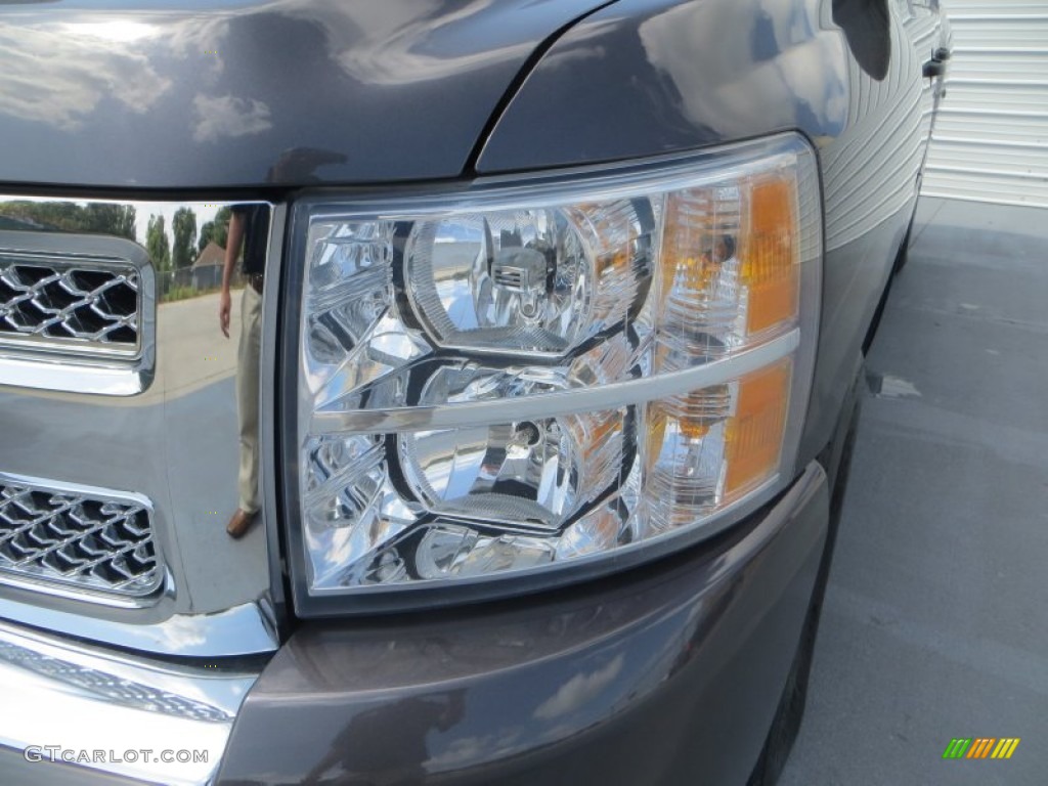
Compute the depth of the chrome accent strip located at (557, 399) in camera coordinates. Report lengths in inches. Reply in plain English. The distance between the lens and the chrome accent strip located at (557, 399) is 41in.
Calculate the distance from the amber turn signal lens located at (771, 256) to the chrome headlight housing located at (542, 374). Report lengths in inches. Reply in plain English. Measured point to point, the amber turn signal lens located at (771, 256) and the chrome headlight housing located at (542, 374) are 9in apart.
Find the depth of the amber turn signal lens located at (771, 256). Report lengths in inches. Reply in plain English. The amber turn signal lens located at (771, 256) lies at roughly 43in from the camera.
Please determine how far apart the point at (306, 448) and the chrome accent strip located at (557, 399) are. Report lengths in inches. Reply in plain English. distance from the point at (306, 448) to the chrome accent strip located at (557, 399) is roughly 8in
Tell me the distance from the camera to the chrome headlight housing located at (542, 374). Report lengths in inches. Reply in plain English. The chrome headlight housing located at (542, 374) lies at roughly 41in from the camera.
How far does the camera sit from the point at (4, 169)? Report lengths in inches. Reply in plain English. In camera coordinates, the point at (4, 169) has a depth of 42in.
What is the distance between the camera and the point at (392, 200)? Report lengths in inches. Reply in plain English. In camera coordinates, the point at (392, 200) has a depth of 41in.
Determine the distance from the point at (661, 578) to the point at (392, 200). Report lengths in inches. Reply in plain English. The 3D distance between the point at (661, 578) and the point at (392, 200) comes to 15in.
